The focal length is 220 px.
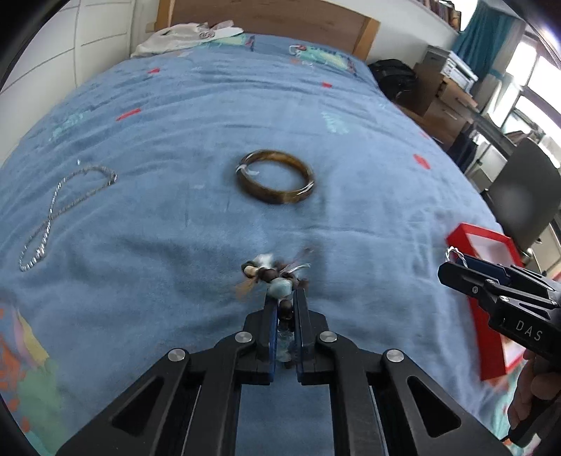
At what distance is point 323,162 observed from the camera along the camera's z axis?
9.54 inches

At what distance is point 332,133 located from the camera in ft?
0.999

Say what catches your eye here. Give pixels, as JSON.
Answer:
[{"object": "fine silver chain", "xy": [61, 207]}, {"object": "glossy brown bangle", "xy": [275, 181]}]

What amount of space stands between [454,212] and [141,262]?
41.5cm

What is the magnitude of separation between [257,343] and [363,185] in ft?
0.715

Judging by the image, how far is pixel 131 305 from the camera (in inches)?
4.45

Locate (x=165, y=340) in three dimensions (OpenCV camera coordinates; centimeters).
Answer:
(-7.4, 6.3, 10.9)

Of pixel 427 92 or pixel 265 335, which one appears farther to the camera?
pixel 427 92

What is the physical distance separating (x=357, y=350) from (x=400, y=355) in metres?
0.017

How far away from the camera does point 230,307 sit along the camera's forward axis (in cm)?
13.0

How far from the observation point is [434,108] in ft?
3.570

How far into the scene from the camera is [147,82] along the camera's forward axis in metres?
0.329

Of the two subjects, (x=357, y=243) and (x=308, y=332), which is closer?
(x=308, y=332)

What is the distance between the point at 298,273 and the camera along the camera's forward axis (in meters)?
0.150

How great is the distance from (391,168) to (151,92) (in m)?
0.463

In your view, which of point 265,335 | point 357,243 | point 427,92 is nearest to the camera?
point 265,335

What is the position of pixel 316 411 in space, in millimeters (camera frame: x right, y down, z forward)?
(20, 107, 101)

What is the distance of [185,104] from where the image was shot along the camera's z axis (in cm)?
27.0
